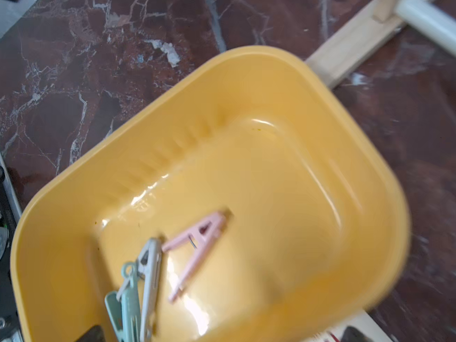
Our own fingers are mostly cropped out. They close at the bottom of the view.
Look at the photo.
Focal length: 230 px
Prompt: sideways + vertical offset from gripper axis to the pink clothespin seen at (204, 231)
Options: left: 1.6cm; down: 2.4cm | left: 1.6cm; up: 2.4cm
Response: left: 1.6cm; down: 2.4cm

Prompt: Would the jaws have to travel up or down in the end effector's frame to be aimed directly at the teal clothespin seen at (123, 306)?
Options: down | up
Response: down

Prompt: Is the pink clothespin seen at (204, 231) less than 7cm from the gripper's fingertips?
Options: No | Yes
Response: No

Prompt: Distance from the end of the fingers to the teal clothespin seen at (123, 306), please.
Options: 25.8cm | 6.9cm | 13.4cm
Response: 13.4cm

